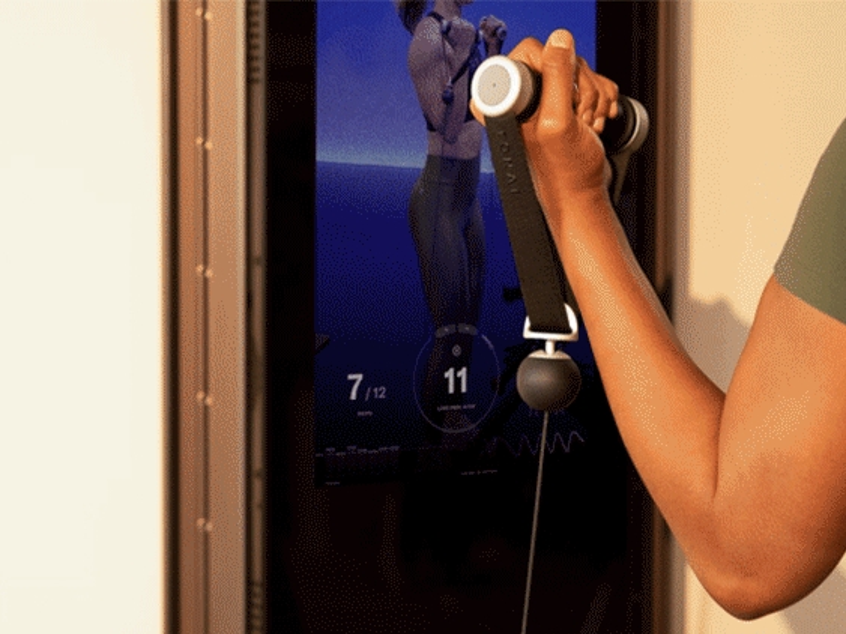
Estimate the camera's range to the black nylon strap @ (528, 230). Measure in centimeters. 107.0 cm.
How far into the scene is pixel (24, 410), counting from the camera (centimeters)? 124.0 cm.
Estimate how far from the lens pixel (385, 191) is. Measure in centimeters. 143.7 cm.
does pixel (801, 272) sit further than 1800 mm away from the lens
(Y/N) N.
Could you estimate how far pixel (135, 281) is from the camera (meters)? 1.277 m.
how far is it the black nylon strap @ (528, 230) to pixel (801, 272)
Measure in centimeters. 26.5 cm.
